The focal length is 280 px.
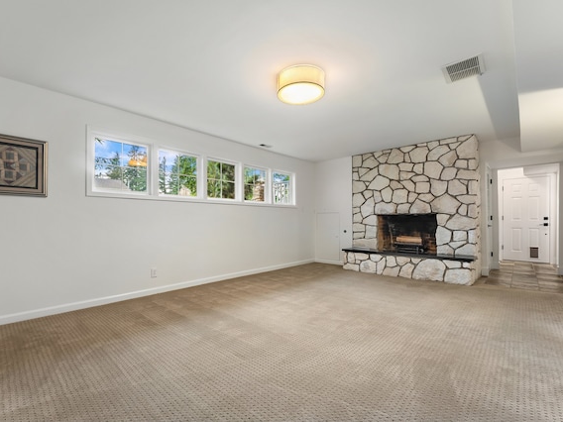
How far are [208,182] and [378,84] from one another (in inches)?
129

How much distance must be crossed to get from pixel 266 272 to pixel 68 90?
4.59 meters

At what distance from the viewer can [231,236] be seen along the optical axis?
547 cm

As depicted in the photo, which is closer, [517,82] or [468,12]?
[468,12]

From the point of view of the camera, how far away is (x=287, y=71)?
9.40ft

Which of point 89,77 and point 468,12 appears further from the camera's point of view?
point 89,77

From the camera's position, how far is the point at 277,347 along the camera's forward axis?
248 cm

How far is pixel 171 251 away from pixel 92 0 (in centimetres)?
338

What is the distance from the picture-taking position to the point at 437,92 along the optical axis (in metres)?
3.57

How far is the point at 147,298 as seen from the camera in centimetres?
397

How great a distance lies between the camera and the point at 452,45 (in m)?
2.61

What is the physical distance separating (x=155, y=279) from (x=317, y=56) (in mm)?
3814

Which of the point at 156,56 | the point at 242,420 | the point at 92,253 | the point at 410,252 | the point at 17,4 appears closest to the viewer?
the point at 242,420

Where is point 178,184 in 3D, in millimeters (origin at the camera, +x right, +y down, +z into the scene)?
(-1802, -459, 4719)

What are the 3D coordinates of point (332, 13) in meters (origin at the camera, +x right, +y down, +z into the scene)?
(0.39, -1.54, 2.17)

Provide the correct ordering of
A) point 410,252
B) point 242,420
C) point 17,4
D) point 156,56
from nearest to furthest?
point 242,420
point 17,4
point 156,56
point 410,252

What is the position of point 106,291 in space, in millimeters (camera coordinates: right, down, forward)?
(-2434, 1120, 3698)

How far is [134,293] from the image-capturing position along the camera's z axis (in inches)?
157

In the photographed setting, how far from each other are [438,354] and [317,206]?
5.52 meters

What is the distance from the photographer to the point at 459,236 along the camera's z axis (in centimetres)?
555

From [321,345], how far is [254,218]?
3746mm

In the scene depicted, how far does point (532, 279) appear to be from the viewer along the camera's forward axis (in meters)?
5.45
